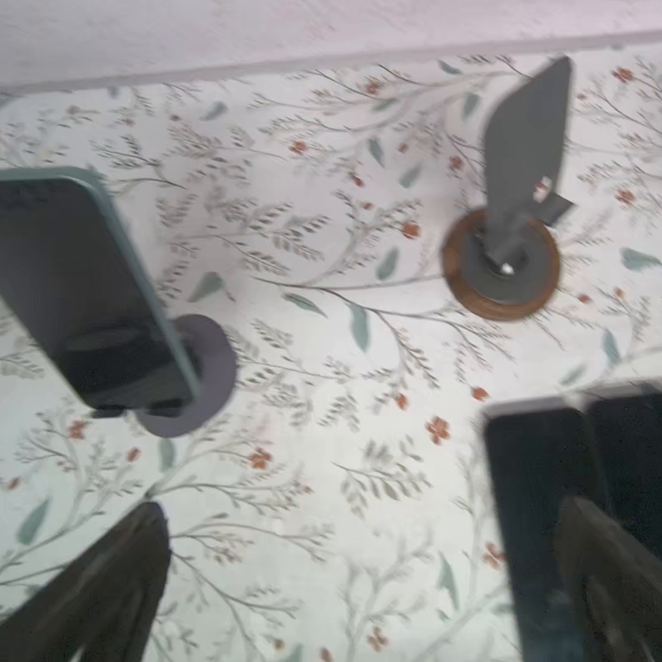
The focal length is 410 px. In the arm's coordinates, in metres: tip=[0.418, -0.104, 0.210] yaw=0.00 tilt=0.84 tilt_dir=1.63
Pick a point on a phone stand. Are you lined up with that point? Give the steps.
Phone stand: pixel (211, 364)
Where the gripper would land if lowered vertically: (383, 482)
Gap right in the image ~ -0.129 m
Gap up in the image ~ 0.079 m
Image right, in the arm's axes = (cos(yaw), sin(yaw)) = (cos(0.00), sin(0.00)) = (1.000, 0.000)
Image up, in the arm's axes = (-sin(yaw), cos(yaw)) = (0.000, 1.000)
Move = gap right * image right + gap up * image up = -0.129 * (1.000, 0.000) + 0.079 * (0.000, 1.000) = (-0.129, 0.079) m
Target = tip + move = (0.418, -0.104) + (-0.129, 0.079) = (0.289, -0.025) m
Distance to move = sqrt((-0.129)**2 + 0.079**2) = 0.151 m
Lined up (within 0.02 m)? 0.151 >= 0.02, so no
